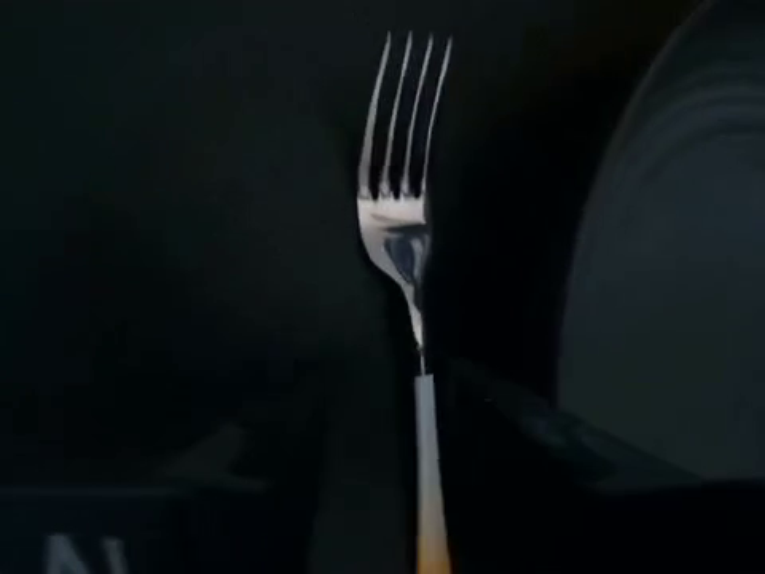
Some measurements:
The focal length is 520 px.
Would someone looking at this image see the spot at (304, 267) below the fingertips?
No.
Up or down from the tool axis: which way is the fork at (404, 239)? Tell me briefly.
It's up.
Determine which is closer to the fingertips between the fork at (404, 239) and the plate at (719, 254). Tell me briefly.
The nearer one: the fork.
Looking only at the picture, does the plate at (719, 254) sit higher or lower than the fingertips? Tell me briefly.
In the picture, the plate at (719, 254) appears higher than the fingertips.
